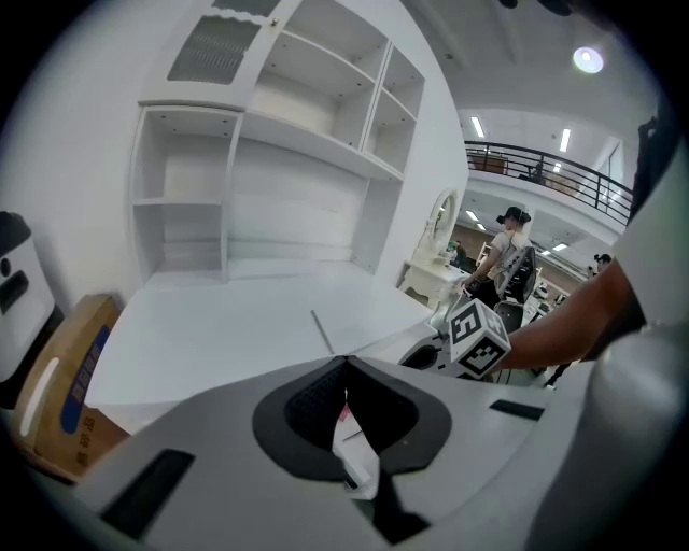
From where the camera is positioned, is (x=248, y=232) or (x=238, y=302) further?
(x=248, y=232)

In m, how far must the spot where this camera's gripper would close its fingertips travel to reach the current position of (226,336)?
0.321

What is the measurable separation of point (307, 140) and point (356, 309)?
0.614m

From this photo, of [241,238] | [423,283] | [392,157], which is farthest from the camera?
[423,283]

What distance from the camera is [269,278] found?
0.570 metres

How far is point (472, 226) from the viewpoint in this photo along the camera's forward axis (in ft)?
13.651

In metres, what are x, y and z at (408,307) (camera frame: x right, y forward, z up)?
(0.266, 0.631, -0.122)

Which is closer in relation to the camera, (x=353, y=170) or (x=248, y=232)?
(x=248, y=232)

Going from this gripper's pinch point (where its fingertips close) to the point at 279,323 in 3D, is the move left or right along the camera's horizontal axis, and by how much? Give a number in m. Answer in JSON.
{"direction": "left", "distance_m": 0.165}

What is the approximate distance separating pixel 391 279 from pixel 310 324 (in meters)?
1.229

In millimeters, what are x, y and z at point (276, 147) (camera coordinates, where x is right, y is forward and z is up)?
(-279, 547, 540)

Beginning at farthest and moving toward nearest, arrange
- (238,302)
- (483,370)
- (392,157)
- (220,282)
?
(392,157)
(220,282)
(238,302)
(483,370)

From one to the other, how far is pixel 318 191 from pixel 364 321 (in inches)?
25.31

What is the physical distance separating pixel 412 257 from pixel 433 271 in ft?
0.964

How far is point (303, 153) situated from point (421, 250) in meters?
1.358

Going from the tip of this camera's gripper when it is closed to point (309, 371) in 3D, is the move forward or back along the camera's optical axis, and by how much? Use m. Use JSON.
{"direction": "back", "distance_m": 0.028}

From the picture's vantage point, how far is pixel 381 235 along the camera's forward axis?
0.837 metres

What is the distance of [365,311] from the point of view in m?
0.526

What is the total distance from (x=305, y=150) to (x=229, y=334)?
2.333 ft

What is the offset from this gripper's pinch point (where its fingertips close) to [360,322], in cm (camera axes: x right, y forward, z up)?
(4.1, 35.5, -7.9)

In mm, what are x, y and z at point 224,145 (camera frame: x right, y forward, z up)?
(-449, 433, 499)

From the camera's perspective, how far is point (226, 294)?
0.416 metres

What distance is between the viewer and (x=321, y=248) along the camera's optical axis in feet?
2.881

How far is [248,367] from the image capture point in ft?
0.815

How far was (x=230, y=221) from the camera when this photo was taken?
0.585 metres

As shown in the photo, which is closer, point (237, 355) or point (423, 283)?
point (237, 355)

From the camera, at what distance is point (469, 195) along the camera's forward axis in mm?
3465
